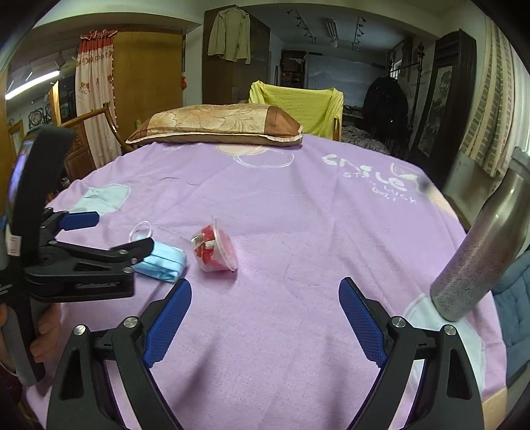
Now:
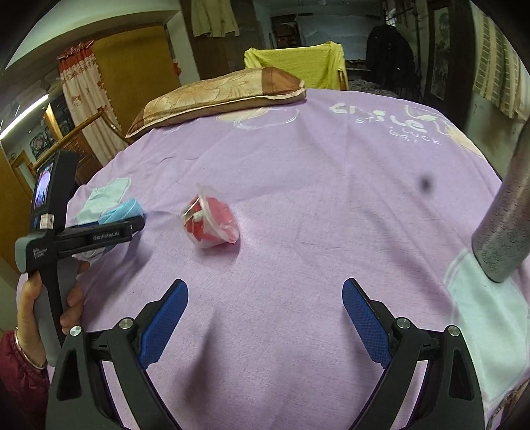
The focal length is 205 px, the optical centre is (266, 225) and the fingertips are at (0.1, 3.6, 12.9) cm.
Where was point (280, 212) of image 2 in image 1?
[273, 251]
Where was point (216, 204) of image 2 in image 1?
[223, 236]
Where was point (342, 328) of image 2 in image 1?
[319, 346]
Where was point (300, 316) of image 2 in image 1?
[285, 335]
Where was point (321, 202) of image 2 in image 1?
[307, 246]
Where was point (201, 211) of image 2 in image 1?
[214, 241]
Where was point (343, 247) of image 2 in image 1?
[322, 285]
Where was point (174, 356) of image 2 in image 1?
[174, 360]
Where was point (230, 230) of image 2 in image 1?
[231, 260]
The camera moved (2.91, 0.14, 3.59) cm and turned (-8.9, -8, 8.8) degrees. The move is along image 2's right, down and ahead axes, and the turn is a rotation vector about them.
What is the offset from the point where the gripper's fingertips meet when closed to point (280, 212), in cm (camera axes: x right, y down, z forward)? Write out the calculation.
In image 1: (273, 251)
Lens distortion: small
Corrected for the turn = (273, 251) rotated by (8.9, 8, -8.8) degrees = (303, 216)
Disparity in x = 303 - 280 = 23 px
Pixels from centre = 303 - 266 = 37 px
Depth = (focal length * move right - pixels from centre * move ahead) / disparity = (205 * 2.91 - 37 * 3.59) / 23 = (596.55 - 132.83) / 23 = 463.72 / 23 = 20.2 cm
Right of the camera = (x - centre x) * depth / focal length = (280 - 266) * 20.2 / 205 = 1.4 cm
Down from the camera = (y - centre y) * depth / focal length = (212 - 225) * 20.2 / 205 = -1.3 cm
Offset = (right, down, depth) - fingertips = (1.4, -1.3, 20.2) - (0.1, 3.6, 12.9) = (1.3, -4.9, 7.3) cm
If I closed now, would that point be between the fingertips? no
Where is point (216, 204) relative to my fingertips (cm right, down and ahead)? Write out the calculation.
In image 1: (223, 236)
Lens distortion: small
Corrected for the turn = (223, 236) rotated by (8.9, 8, -8.8) degrees = (252, 208)
Disparity in x = 252 - 216 = 36 px
Pixels from centre = 252 - 266 = -14 px
Depth = (focal length * move right - pixels from centre * move ahead) / disparity = (205 * 2.91 - (-14) * 3.59) / 36 = (596.55 - (-50.26)) / 36 = 646.81 / 36 = 18.0 cm
Right of the camera = (x - centre x) * depth / focal length = (216 - 266) * 18.0 / 205 = -4.4 cm
Down from the camera = (y - centre y) * depth / focal length = (204 - 225) * 18.0 / 205 = -1.8 cm
Offset = (right, down, depth) - fingertips = (-4.4, -1.8, 18.0) - (0.1, 3.6, 12.9) = (-4.5, -5.4, 5.1) cm
If I closed now, would that point be between the fingertips? no
